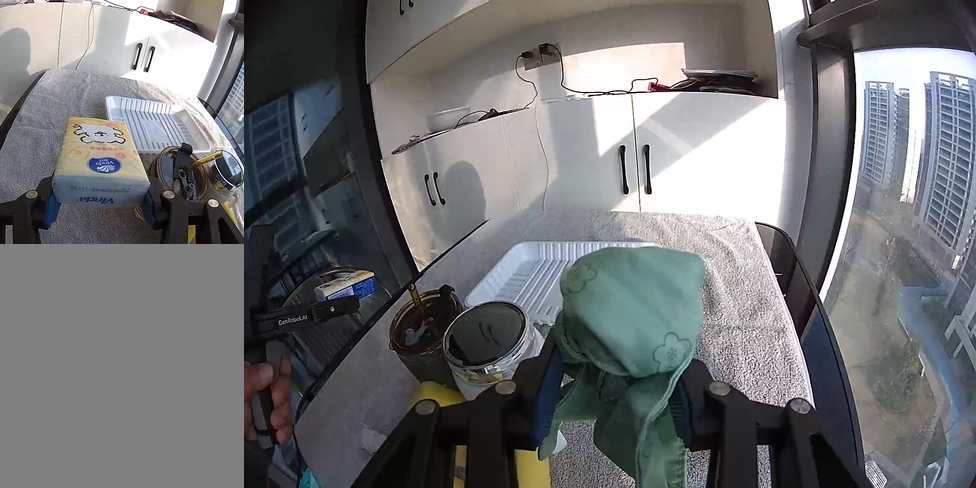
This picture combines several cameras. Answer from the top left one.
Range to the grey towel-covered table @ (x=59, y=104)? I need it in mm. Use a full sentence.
The grey towel-covered table @ (x=59, y=104) lies at roughly 416 mm from the camera.

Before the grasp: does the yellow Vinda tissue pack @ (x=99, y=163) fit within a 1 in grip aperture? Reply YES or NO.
NO

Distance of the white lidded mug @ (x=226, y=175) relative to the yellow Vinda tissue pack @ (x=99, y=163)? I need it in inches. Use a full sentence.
Measured in 3D, the distance from the yellow Vinda tissue pack @ (x=99, y=163) to the white lidded mug @ (x=226, y=175) is 7.7 in.

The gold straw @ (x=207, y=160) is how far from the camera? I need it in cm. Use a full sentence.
The gold straw @ (x=207, y=160) has a depth from the camera of 14.7 cm.

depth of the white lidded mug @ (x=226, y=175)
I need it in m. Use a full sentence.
From where the picture was taken, the white lidded mug @ (x=226, y=175) is about 0.154 m away.

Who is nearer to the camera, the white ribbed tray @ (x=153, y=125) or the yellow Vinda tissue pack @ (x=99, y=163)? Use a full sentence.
Checking the white ribbed tray @ (x=153, y=125) against the yellow Vinda tissue pack @ (x=99, y=163), the one with less depth is the yellow Vinda tissue pack.

